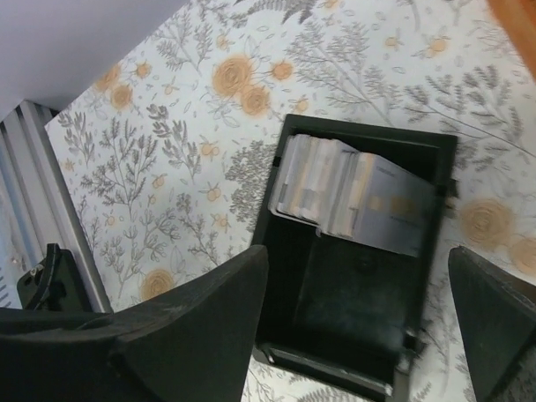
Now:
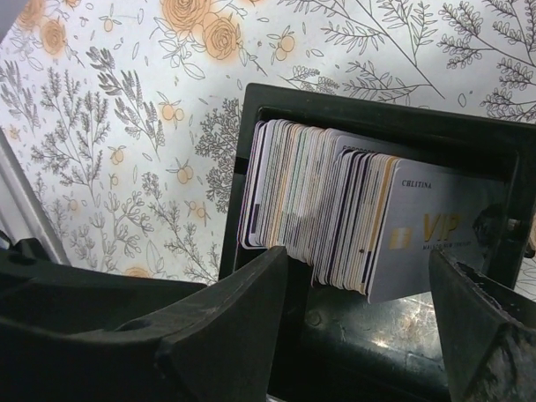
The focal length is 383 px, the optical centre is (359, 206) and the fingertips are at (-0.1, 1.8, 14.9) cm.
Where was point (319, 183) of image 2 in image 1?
[327, 170]
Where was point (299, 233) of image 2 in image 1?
[312, 200]
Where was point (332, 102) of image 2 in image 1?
[338, 124]
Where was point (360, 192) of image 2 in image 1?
[352, 174]
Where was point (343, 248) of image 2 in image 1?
[340, 208]
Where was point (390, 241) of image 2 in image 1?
[369, 203]
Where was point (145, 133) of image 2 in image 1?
[185, 164]
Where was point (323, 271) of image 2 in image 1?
[325, 225]
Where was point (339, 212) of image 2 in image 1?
[338, 187]
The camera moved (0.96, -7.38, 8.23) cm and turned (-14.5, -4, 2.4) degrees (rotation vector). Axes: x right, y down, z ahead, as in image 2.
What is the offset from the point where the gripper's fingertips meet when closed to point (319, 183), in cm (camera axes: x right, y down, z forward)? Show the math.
In image 1: (327, 170)
Lens distortion: small
With the camera's turn undone = (327, 170) rotated by (14.5, 4, -2.4) degrees = (349, 69)
Shift in y = 69 - 183 = -114 px
Pixels from centre = 69 - 206 = -137 px
Depth = (focal length * move down - pixels from centre * move ahead) / shift = (383 * (-7.38) - (-137) * 8.23) / (-114) = (-2826.54 - (-1127.51)) / (-114) = -1699.03 / (-114) = 14.9 cm
Right of the camera = (x - centre x) * depth / focal length = (319 - 359) * 14.9 / 383 = -1.6 cm
Down from the camera = (y - centre y) * depth / focal length = (183 - 206) * 14.9 / 383 = -0.9 cm
Offset = (right, down, depth) - fingertips = (-1.6, -0.9, 14.9) - (-0.1, 1.8, 14.9) = (-1.5, -2.7, 0.0) cm
Between the fingers? no
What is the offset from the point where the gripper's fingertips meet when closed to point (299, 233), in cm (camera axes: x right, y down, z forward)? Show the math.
In image 1: (312, 200)
Lens distortion: small
With the camera's turn undone = (312, 200) rotated by (14.5, 4, -2.4) degrees = (336, 102)
Shift in y = 102 - 233 = -131 px
Pixels from centre = 102 - 206 = -104 px
Depth = (focal length * move down - pixels from centre * move ahead) / shift = (383 * (-7.38) - (-104) * 8.23) / (-131) = (-2826.54 - (-855.92)) / (-131) = -1970.62 / (-131) = 15.0 cm
Right of the camera = (x - centre x) * depth / focal length = (299 - 359) * 15.0 / 383 = -2.3 cm
Down from the camera = (y - centre y) * depth / focal length = (233 - 206) * 15.0 / 383 = 1.1 cm
Offset = (right, down, depth) - fingertips = (-2.3, 1.1, 15.0) - (-0.1, 1.8, 14.9) = (-2.2, -0.7, 0.1) cm
Between the fingers? maybe
